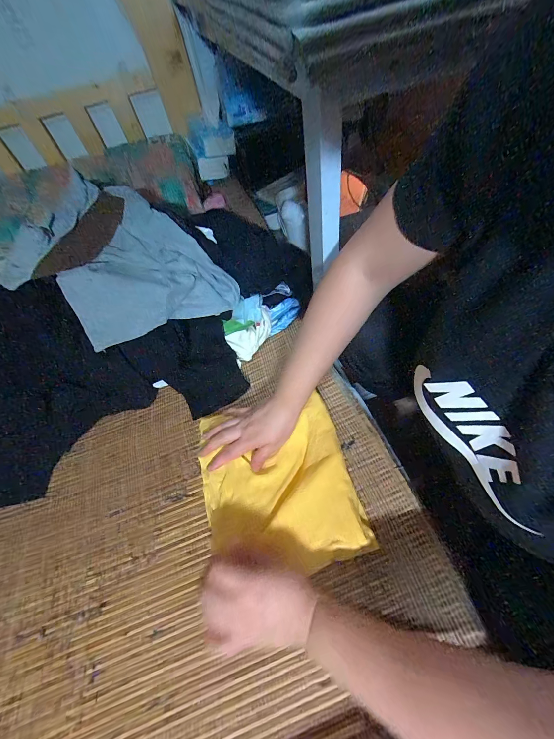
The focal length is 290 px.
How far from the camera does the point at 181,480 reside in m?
0.45

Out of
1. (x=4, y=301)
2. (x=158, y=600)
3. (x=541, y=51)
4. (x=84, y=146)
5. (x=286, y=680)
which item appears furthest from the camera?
(x=84, y=146)

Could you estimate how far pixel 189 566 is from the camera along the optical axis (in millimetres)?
388

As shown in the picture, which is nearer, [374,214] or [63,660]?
[374,214]

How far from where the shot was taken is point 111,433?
0.52m

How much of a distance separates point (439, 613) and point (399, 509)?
0.10m

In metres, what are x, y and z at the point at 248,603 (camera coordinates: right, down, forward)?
(-0.028, 0.228, 0.285)

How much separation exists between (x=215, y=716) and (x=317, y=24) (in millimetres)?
627

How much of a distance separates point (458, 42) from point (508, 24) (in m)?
0.04

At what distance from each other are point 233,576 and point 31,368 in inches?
19.70

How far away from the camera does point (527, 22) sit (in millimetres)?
240

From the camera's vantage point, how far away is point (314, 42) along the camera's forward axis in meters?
0.22

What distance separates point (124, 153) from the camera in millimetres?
852

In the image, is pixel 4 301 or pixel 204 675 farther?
pixel 4 301

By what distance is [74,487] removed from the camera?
1.531 feet

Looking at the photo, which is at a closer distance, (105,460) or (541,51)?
(541,51)

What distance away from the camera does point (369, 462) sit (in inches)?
16.08

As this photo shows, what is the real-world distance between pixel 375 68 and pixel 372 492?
44.8cm

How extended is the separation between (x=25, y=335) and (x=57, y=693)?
1.625 feet

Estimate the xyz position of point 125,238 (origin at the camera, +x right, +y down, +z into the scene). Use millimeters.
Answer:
(-243, -210, 468)

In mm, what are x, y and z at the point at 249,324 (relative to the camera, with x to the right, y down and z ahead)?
(-51, -84, 537)

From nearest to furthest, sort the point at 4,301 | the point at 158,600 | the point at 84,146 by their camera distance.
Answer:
the point at 158,600
the point at 4,301
the point at 84,146

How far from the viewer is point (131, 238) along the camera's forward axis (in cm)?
46.6
